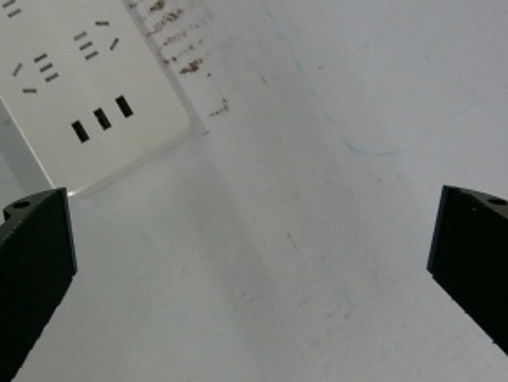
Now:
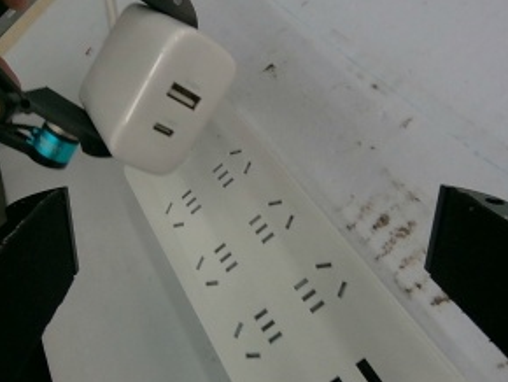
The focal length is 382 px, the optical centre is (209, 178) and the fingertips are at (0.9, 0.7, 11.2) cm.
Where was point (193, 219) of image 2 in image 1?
out of view
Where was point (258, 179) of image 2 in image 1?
out of view
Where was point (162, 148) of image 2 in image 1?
out of view
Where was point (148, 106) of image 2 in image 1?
out of view
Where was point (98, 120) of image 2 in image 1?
out of view
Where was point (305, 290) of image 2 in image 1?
[83, 41]
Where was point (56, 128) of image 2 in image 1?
out of view
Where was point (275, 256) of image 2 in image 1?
[60, 9]
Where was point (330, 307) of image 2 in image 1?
[102, 57]
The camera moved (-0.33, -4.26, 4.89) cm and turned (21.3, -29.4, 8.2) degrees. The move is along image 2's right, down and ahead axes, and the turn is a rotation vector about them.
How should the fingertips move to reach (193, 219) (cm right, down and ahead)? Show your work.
Same point in image 1: out of view, so can't triangulate
Depth by eye ≈ 22.7 cm
Right of the camera = (x − centre x) × depth ÷ focal length = (193 − 209) × 22.7 ÷ 382 = -1.0 cm
Down from the camera = (y − centre y) × depth ÷ focal length = (219 − 178) × 22.7 ÷ 382 = 2.4 cm
From the fingertips = (right, down, depth) − fingertips = (-1.0, 2.4, 22.7) − (0.9, 0.7, 11.2) = (-1.9, 1.7, 11.5) cm
If I closed now, would that point be between the fingertips? no
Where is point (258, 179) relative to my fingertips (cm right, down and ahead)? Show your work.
Same point in image 1: out of view, so can't triangulate
Depth by eye ≈ 21.7 cm
Right of the camera = (x − centre x) × depth ÷ focal length = (258 − 209) × 21.7 ÷ 382 = 2.8 cm
Down from the camera = (y − centre y) × depth ÷ focal length = (179 − 178) × 21.7 ÷ 382 = 0.1 cm
From the fingertips = (right, down, depth) − fingertips = (2.8, 0.1, 21.7) − (0.9, 0.7, 11.2) = (1.9, -0.6, 10.5) cm
If I closed now, would that point be between the fingertips? no
